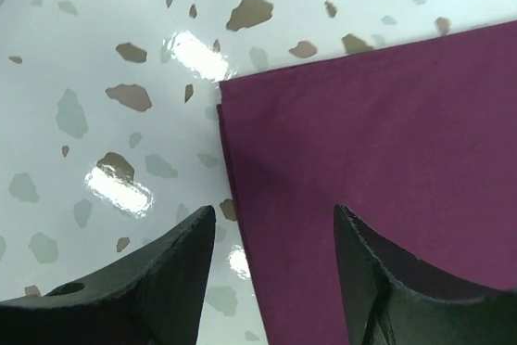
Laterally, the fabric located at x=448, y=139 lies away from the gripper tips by 9.8 cm to the right.
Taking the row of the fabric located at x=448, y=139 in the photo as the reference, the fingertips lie below it.
